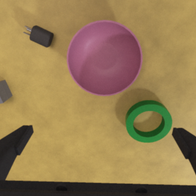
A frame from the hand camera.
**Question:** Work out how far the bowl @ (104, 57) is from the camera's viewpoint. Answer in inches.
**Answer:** Estimated at 15.1 in.

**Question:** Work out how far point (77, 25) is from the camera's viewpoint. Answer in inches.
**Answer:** Estimated at 14.3 in.

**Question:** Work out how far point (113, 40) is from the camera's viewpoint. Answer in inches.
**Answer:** Estimated at 14.4 in.

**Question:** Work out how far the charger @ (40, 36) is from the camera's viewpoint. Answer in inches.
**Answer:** Estimated at 13.7 in.

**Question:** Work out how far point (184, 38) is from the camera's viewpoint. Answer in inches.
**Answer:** Estimated at 14.2 in.

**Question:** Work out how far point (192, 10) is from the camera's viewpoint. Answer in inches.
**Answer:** Estimated at 13.4 in.

